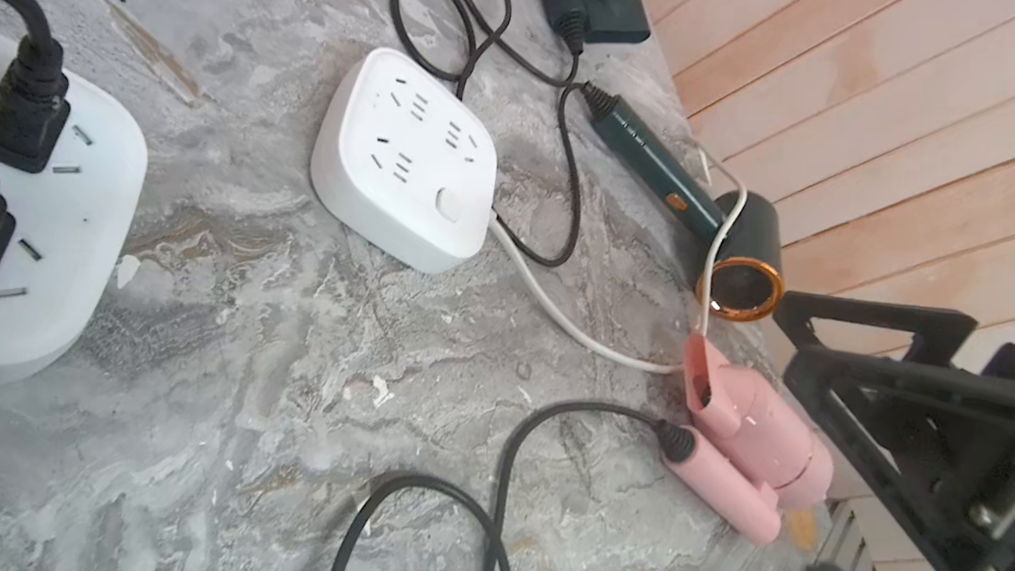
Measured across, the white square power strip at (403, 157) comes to 9.8 cm.
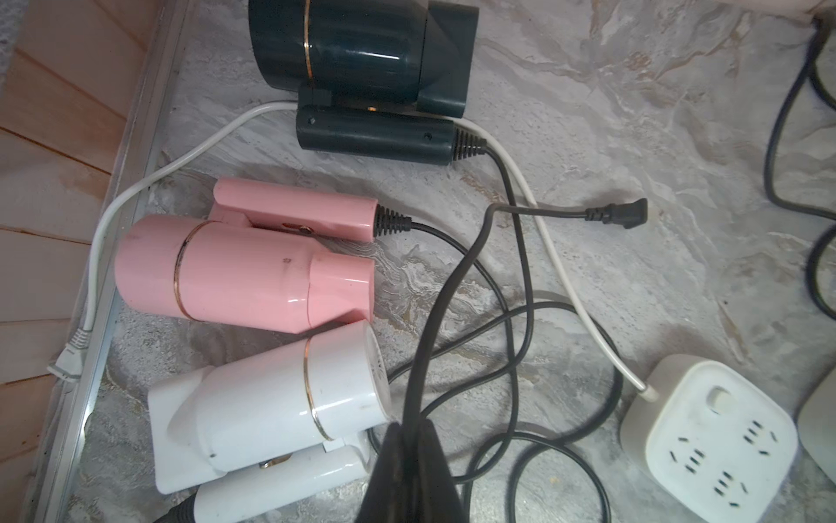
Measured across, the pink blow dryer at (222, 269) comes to 10.0 cm.
